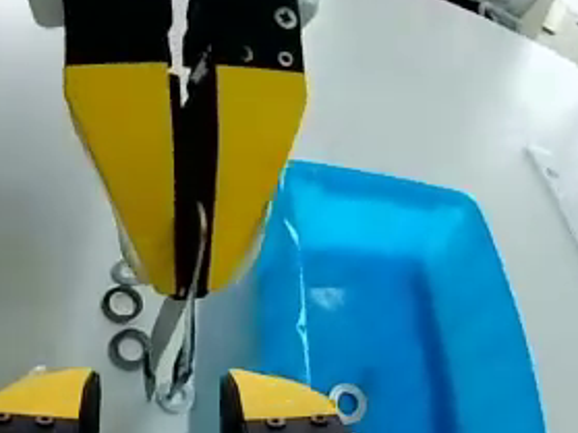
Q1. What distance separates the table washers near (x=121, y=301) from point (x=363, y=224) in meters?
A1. 0.128 m

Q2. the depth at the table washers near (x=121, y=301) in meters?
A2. 0.184 m

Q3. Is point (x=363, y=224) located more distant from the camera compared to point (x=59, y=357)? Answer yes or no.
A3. yes

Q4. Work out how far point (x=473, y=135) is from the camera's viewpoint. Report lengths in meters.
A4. 0.401 m

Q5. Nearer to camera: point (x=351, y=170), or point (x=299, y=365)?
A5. point (x=299, y=365)

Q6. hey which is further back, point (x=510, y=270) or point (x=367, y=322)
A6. point (x=510, y=270)

